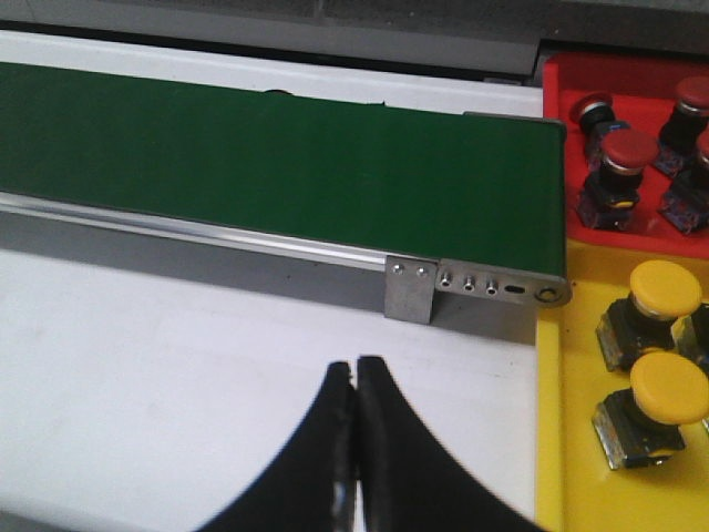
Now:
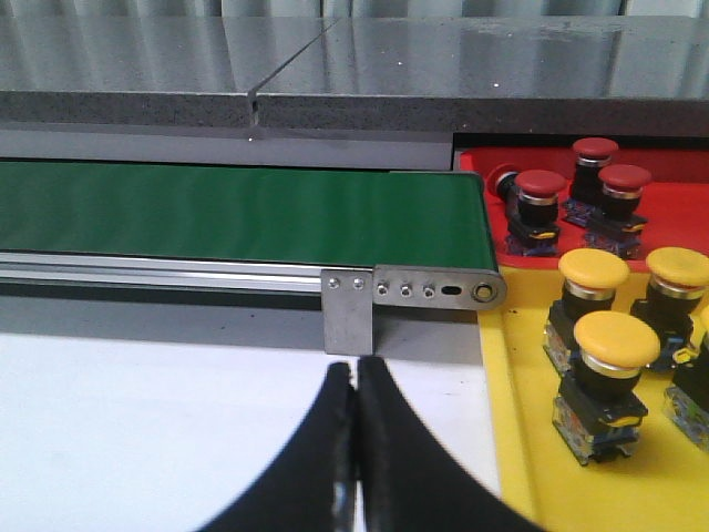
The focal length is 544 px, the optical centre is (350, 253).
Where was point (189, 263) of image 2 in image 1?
[259, 236]
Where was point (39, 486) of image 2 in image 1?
[139, 432]
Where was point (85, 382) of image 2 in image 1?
[168, 327]
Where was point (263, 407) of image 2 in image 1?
hidden
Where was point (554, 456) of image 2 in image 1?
[587, 453]
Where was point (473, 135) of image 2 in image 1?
[564, 43]
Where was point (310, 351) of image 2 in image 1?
[371, 313]
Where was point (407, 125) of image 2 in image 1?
[490, 27]
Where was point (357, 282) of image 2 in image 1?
[421, 270]
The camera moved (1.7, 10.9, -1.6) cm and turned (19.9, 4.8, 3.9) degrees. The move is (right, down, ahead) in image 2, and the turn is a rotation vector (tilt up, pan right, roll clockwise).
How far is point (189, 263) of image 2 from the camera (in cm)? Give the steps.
Match in image 1: (259, 236)
Lens distortion: small
Without the rotation = (259, 236) rotated by (-19.9, -4.8, -3.9) degrees = (210, 441)
Parallax in y = 441 - 263 = 178 px
Pixels from centre = 441 - 253 = 188 px
Depth = (focal length * move down - pixels from centre * move ahead) / parallax = (544 * 10.9 - 188 * (-1.6)) / 178 = (5929.6 - (-300.8)) / 178 = 6230.4 / 178 = 35.0 cm
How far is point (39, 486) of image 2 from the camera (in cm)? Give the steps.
Match in image 1: (139, 432)
Lens distortion: small
Without the rotation = (139, 432) rotated by (-19.9, -4.8, -3.9) degrees = (54, 716)
Parallax in y = 716 - 486 = 230 px
Pixels from centre = 716 - 253 = 463 px
Depth = (focal length * move down - pixels from centre * move ahead) / parallax = (544 * 10.9 - 463 * (-1.6)) / 230 = (5929.6 - (-740.8)) / 230 = 6670.4 / 230 = 29.0 cm
